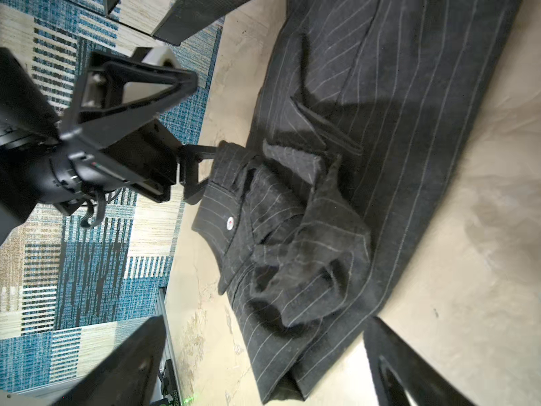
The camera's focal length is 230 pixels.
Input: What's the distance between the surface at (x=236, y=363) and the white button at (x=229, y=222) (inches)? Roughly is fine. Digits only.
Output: 8
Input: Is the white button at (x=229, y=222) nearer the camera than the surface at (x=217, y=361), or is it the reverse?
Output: white button at (x=229, y=222)
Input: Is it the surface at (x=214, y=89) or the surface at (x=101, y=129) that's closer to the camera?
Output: surface at (x=101, y=129)
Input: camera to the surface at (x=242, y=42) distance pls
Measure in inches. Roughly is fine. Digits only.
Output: 15
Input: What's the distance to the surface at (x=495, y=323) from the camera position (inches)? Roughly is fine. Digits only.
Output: 5
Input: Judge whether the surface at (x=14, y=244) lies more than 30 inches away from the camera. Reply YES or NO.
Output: NO
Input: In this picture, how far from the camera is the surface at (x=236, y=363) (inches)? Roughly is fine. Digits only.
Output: 12
